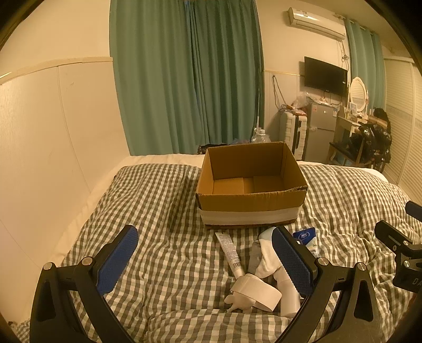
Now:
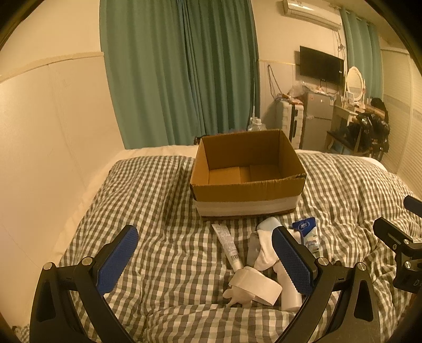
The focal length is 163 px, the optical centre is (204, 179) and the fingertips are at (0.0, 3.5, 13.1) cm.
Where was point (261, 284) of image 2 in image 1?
[262, 290]
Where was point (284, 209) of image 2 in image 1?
[285, 219]
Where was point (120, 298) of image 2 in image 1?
[122, 301]
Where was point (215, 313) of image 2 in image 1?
[217, 317]
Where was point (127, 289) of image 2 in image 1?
[130, 292]
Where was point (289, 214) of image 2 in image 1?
[291, 224]
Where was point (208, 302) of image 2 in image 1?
[210, 307]
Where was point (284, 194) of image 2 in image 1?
[286, 205]
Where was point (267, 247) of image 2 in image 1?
[268, 256]
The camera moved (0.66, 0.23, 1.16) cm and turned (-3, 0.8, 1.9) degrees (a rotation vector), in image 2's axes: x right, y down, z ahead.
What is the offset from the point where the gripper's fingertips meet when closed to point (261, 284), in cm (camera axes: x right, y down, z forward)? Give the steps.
In image 1: (262, 290)
Lens distortion: too large to triangulate
Depth ≈ 17.2 cm
Right of the camera ≈ 7.5 cm
Down from the camera ≈ 13.8 cm
Offset = (right, down, depth) − fingertips = (7.5, 13.8, 17.2) − (0.0, 3.5, 13.1) = (7.5, 10.3, 4.1) cm
Would the fingertips close on that exact spot? no
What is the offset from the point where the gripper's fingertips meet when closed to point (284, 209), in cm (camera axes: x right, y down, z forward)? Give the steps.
In image 1: (285, 219)
Lens distortion: too large to triangulate
Depth ≈ 30.0 cm
Right of the camera ≈ 16.3 cm
Down from the camera ≈ 6.0 cm
Offset = (right, down, depth) − fingertips = (16.3, 6.0, 30.0) − (0.0, 3.5, 13.1) = (16.3, 2.5, 16.9) cm
Would the fingertips close on that exact spot? no
